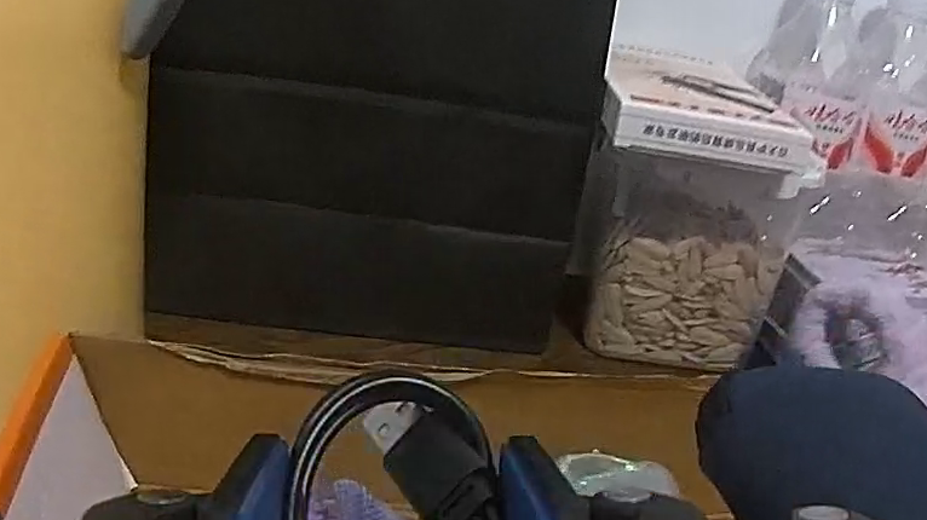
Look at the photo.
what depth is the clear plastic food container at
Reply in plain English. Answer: Looks like 16.7 in.
